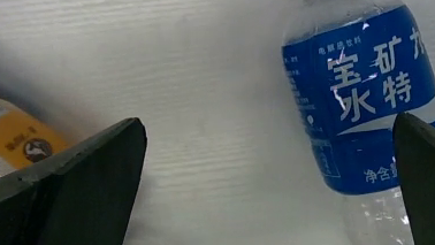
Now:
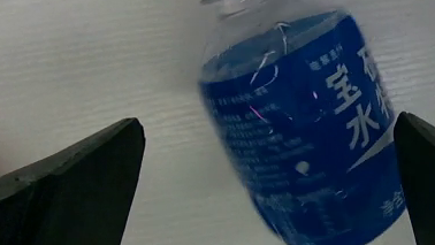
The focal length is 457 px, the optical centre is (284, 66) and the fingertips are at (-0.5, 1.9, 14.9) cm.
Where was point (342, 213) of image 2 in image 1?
[333, 162]
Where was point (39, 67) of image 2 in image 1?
[144, 47]
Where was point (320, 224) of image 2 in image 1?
[323, 164]
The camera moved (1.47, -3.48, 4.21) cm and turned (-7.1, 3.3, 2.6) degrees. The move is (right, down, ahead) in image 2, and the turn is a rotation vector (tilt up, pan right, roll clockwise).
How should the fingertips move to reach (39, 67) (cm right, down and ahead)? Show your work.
Match in image 1: (144, 47)
Lens distortion: small
With the camera's turn undone = (144, 47) rotated by (7.1, -3.3, -2.6) degrees = (111, -4)
Shift in x = 111 - 39 = 72 px
Pixels from centre = 111 - 284 = -173 px
Depth = (focal length * move right - pixels from centre * move ahead) / shift = (457 * 1.47 - (-173) * 4.21) / 72 = (671.79 - (-728.33)) / 72 = 1400.12 / 72 = 19.4 cm
Right of the camera = (x - centre x) * depth / focal length = (39 - 284) * 19.4 / 457 = -10.4 cm
Down from the camera = (y - centre y) * depth / focal length = (67 - 66) * 19.4 / 457 = 0.0 cm
Offset = (right, down, depth) - fingertips = (-10.4, 0.0, 19.4) - (-0.5, 1.9, 14.9) = (-9.9, -1.9, 4.5) cm
Between the fingers? no
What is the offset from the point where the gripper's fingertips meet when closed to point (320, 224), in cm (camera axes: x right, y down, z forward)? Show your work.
Match in image 1: (323, 164)
Lens distortion: small
With the camera's turn undone = (323, 164) rotated by (7.1, -3.3, -2.6) degrees = (299, 105)
Shift in y = 105 - 224 = -119 px
Pixels from centre = 105 - 66 = 39 px
Depth = (focal length * move down - pixels from centre * move ahead) / shift = (457 * (-3.48) - 39 * 4.21) / (-119) = (-1590.36 - 164.19) / (-119) = -1754.55 / (-119) = 14.7 cm
Right of the camera = (x - centre x) * depth / focal length = (320 - 284) * 14.7 / 457 = 1.2 cm
Down from the camera = (y - centre y) * depth / focal length = (224 - 66) * 14.7 / 457 = 5.1 cm
Offset = (right, down, depth) - fingertips = (1.2, 5.1, 14.7) - (-0.5, 1.9, 14.9) = (1.7, 3.2, -0.2) cm
Between the fingers? no
